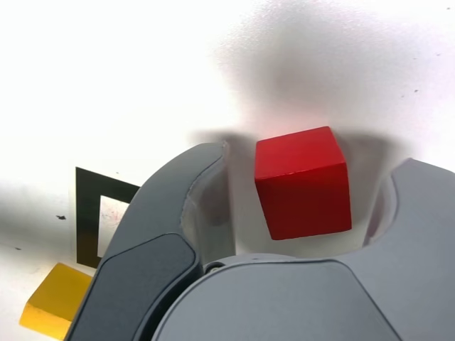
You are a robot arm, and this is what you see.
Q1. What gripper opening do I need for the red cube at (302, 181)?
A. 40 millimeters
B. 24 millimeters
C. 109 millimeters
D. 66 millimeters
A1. A.

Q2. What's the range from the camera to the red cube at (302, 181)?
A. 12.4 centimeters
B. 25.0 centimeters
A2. A.

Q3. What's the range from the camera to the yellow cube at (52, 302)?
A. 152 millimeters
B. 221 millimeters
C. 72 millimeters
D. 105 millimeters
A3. B.

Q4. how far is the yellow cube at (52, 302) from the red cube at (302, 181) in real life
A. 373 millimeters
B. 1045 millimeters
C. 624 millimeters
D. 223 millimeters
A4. D.

